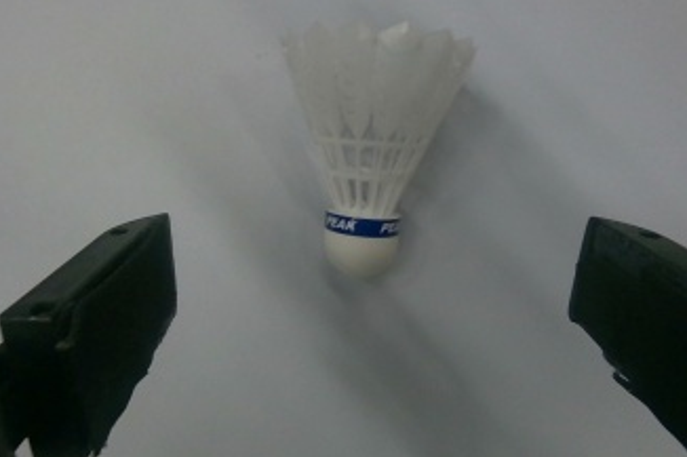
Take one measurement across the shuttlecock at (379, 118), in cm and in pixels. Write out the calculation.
Actual span ≈ 7.4 cm
Edges: (377, 33), (383, 269)
Span in the image = √((383 − 377)² + (269 − 33)²) = 236 px
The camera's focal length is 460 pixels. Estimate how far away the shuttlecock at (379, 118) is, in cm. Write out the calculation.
Depth = focal length × actual span / span in the image = 460 × 7.4 / 236 = 14.4 cm
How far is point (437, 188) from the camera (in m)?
0.177
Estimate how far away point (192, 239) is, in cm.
17.4
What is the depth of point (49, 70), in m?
0.180
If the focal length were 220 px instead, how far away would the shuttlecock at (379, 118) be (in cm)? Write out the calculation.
Depth = focal length × actual span / span in the image = 220 × 7.4 / 236 = 6.9 cm
